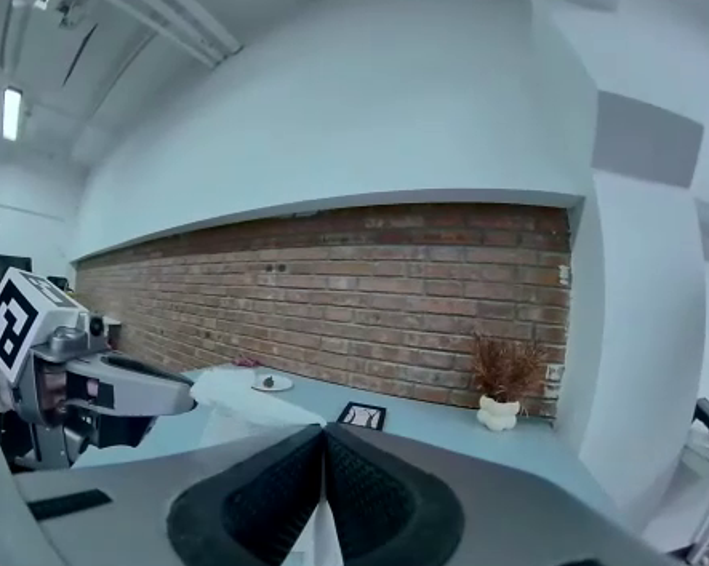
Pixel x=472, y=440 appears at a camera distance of 19 inches.
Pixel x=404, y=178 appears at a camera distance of 30 inches.
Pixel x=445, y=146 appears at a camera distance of 28 inches.
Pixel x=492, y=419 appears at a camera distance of 22 inches.
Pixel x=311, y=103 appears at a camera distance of 37 inches.
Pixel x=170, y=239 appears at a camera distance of 54 inches.
